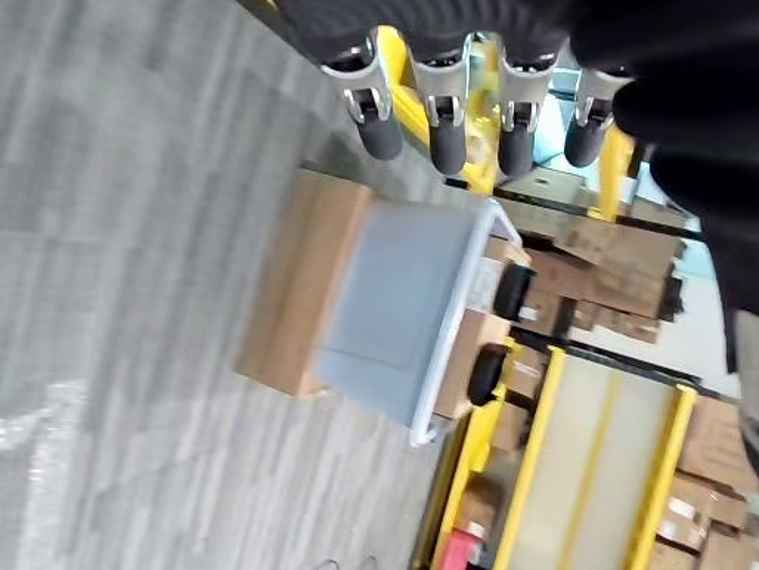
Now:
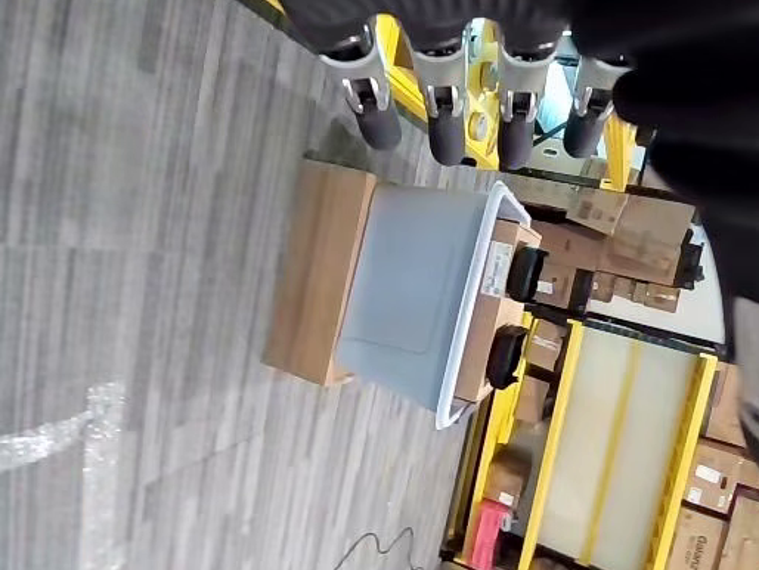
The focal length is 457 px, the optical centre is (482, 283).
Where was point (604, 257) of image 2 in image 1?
[589, 286]
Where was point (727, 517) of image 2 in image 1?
[698, 553]
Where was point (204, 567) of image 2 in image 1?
out of view
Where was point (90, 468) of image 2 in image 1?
[39, 470]
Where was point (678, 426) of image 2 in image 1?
[654, 458]
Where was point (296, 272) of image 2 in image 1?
[278, 279]
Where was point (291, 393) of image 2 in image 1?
[261, 405]
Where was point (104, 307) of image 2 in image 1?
[75, 301]
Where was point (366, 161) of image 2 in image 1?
[361, 175]
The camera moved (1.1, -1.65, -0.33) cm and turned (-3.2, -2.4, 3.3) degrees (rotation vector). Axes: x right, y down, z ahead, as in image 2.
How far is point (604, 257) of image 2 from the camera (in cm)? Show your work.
In image 1: (589, 286)
Lens distortion: small
With the camera's turn undone = (589, 286) rotated by (3.2, 2.4, -3.3) degrees = (609, 254)
Parallax in x = 609 - 604 = 5 px, too small to triangulate
Depth by eye: about 245.5 cm
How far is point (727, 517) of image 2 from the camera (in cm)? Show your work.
In image 1: (698, 553)
Lens distortion: small
With the camera's turn undone = (698, 553) rotated by (3.2, 2.4, -3.3) degrees = (729, 512)
Parallax in y = 512 - 517 = -5 px, too small to triangulate
Depth by eye: about 226.4 cm
